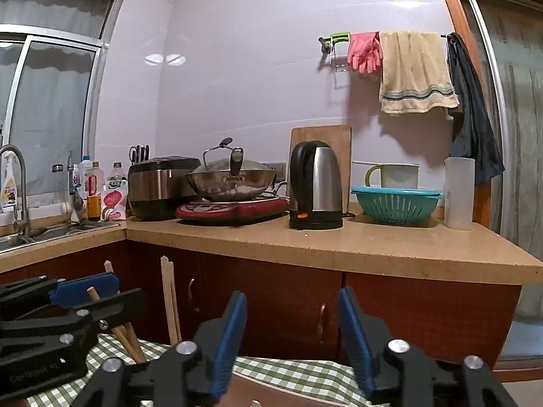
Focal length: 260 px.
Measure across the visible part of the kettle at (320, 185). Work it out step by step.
Actual size ~ 13.8 cm
Opposite edges: (290, 185), (341, 185)
Apparent size = 341 - 290 = 51 px
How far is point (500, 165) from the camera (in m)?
0.69
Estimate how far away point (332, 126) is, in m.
0.97
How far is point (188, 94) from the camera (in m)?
1.26
